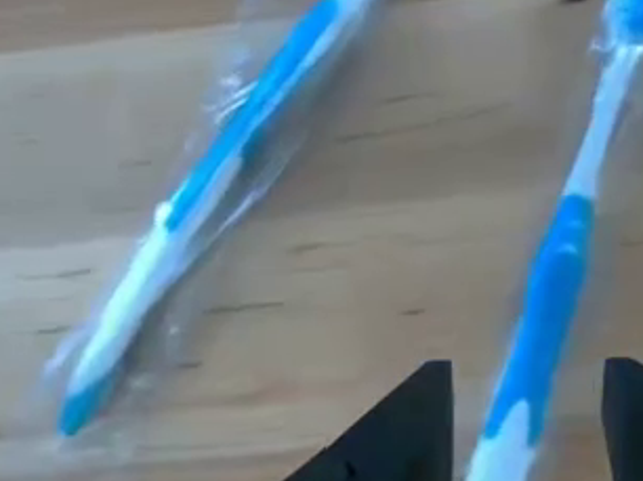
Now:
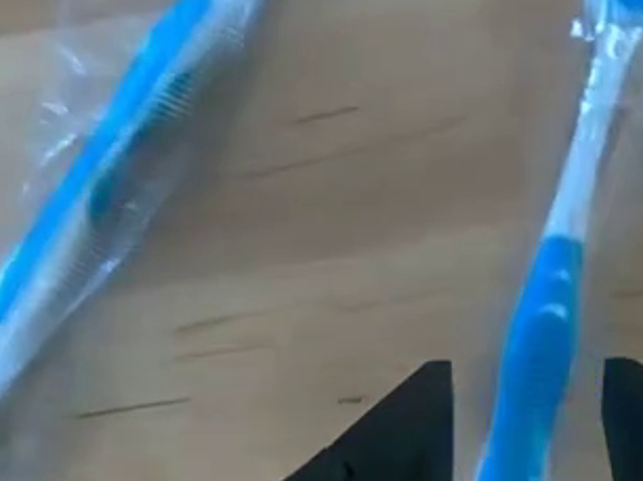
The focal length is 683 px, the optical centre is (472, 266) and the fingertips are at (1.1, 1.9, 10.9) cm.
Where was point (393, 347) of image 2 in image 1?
[449, 274]
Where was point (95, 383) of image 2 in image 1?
[230, 286]
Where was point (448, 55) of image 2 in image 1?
[503, 57]
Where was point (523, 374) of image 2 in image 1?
[543, 298]
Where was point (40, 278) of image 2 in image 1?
[204, 203]
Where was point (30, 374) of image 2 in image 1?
[187, 276]
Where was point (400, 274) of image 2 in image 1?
[457, 217]
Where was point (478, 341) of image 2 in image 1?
[511, 270]
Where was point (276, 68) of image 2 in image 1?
[381, 60]
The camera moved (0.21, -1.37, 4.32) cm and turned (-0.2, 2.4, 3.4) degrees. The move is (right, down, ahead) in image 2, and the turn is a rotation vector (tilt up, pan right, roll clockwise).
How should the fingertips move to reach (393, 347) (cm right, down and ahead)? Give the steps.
Match in image 1: (449, 274)
Lens distortion: small
With the camera's turn undone = (449, 274) rotated by (0.2, -2.4, -3.4) degrees = (421, 274)
Parallax in y = 274 - 347 = -73 px
Pixels from centre = 274 - 266 = 8 px
Depth = (focal length · move down - pixels from centre · move ahead) / parallax = (683 · (-1.37) - 8 · 4.32) / (-73) = (-935.71 - 34.56) / (-73) = -970.27 / (-73) = 13.3 cm
Right of the camera = (x - centre x) · depth / focal length = (393 - 472) · 13.3 / 683 = -1.5 cm
Down from the camera = (y - centre y) · depth / focal length = (347 - 266) · 13.3 / 683 = 1.6 cm
From the fingertips = (right, down, depth) - fingertips = (-1.5, 1.6, 13.3) - (1.1, 1.9, 10.9) = (-2.6, -0.3, 2.4) cm
Between the fingers? no
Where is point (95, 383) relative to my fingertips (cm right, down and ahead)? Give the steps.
Match in image 1: (230, 286)
Lens distortion: small
With the camera's turn undone = (230, 286) rotated by (0.2, -2.4, -3.4) degrees = (199, 299)
Parallax in x = 199 - 95 = 104 px
Pixels from centre = 199 - 472 = -273 px
Depth = (focal length · move right - pixels from centre · move ahead) / parallax = (683 · 0.21 - (-273) · 4.32) / 104 = (143.43 - (-1179.36)) / 104 = 1322.79 / 104 = 12.7 cm
Right of the camera = (x - centre x) · depth / focal length = (95 - 472) · 12.7 / 683 = -7.0 cm
Down from the camera = (y - centre y) · depth / focal length = (383 - 266) · 12.7 / 683 = 2.2 cm
From the fingertips = (right, down, depth) - fingertips = (-7.0, 2.2, 12.7) - (1.1, 1.9, 10.9) = (-8.1, 0.3, 1.8) cm
Between the fingers? no
